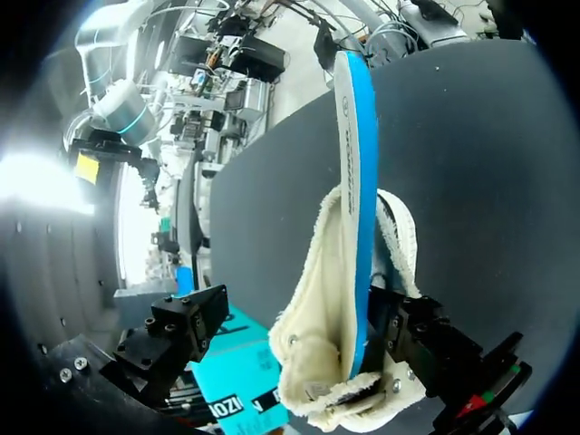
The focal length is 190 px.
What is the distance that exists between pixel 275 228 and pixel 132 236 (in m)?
5.298

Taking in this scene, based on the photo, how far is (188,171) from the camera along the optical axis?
1222mm

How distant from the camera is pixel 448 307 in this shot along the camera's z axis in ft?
0.356

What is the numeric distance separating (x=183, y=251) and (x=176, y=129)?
2535mm

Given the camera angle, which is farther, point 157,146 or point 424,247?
point 157,146

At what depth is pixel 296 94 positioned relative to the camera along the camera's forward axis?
1400mm

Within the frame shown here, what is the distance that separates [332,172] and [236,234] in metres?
0.285

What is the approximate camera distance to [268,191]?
0.314 m

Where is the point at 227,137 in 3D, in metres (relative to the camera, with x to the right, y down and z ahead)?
(-0.844, -1.052, 2.077)

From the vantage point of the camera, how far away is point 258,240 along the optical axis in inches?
13.39

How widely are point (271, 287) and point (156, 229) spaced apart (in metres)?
5.312

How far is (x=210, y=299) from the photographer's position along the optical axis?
8.6 centimetres

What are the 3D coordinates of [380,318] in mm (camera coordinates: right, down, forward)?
(44, 50, 84)

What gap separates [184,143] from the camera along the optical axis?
3.005 m

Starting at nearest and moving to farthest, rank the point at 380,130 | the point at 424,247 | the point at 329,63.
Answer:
the point at 424,247 < the point at 380,130 < the point at 329,63

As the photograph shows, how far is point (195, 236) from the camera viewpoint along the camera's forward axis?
110.9cm

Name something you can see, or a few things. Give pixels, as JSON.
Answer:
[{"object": "shoe", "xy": [318, 307]}]

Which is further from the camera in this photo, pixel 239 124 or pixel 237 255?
pixel 239 124
